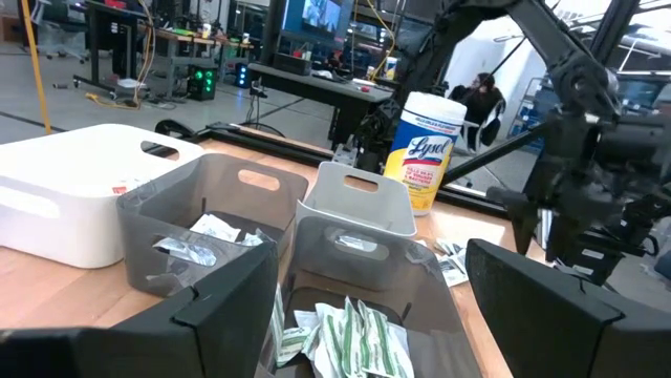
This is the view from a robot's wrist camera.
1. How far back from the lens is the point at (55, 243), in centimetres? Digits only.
31
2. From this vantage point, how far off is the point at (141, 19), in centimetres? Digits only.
360
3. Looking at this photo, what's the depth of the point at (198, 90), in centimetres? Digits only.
405
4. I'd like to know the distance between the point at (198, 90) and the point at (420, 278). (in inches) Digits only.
169
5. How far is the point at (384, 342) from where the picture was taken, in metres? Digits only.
0.31
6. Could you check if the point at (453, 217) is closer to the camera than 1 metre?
Yes.
